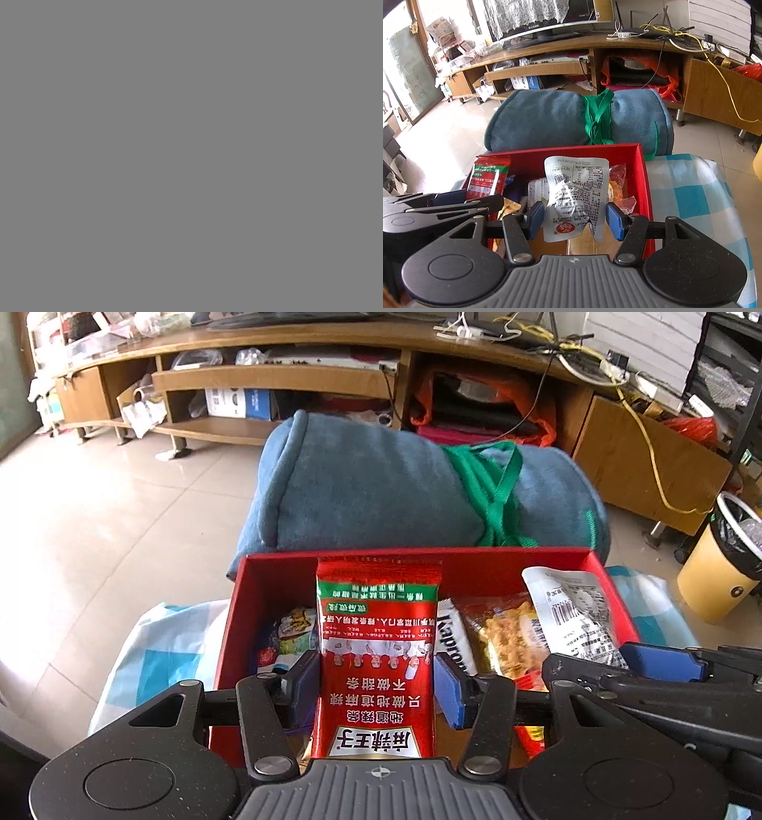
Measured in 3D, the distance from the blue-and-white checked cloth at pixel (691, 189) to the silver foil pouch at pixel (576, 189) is 0.213 metres.
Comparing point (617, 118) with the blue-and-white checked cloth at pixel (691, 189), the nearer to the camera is the blue-and-white checked cloth at pixel (691, 189).
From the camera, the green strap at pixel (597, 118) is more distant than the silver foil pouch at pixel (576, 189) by 0.153 metres.
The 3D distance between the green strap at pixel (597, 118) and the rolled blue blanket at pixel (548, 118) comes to 0.088 metres.
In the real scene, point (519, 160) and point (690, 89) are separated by 0.653 metres, point to point.
